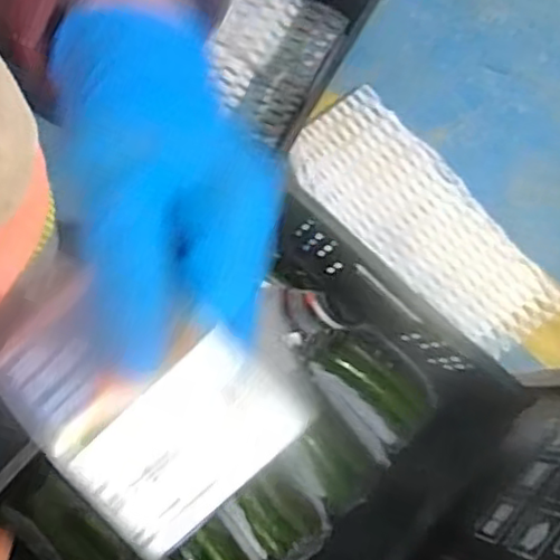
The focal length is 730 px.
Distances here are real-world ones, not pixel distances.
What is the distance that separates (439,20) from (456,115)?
7.89 inches

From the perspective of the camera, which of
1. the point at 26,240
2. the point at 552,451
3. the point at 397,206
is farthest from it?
the point at 397,206

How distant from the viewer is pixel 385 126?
1.41 metres

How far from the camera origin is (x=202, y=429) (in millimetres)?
227

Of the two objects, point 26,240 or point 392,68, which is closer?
point 26,240

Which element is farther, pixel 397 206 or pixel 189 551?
pixel 397 206

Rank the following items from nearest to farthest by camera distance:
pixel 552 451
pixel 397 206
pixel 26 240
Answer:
pixel 26 240, pixel 552 451, pixel 397 206

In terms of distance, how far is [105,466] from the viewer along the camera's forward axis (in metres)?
0.22

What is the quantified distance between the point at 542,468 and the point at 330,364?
0.30 m

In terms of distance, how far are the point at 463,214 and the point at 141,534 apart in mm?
1245

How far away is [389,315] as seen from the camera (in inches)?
41.72

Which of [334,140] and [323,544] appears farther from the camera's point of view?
[334,140]

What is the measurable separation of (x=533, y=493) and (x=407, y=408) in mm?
267

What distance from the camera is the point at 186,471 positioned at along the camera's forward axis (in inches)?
8.97

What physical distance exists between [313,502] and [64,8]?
2.940 feet

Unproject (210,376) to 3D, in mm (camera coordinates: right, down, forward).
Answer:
(-22, 29, 224)

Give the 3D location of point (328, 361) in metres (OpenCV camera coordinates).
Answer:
(0.062, 0.114, 1.058)

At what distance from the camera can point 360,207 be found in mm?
1359

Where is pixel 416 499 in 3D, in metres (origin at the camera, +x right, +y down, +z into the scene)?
(0.174, 0.292, 1.031)

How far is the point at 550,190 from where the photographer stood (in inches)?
57.03

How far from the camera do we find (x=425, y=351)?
3.456 feet

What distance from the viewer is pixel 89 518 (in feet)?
3.22

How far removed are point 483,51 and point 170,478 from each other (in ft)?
4.72
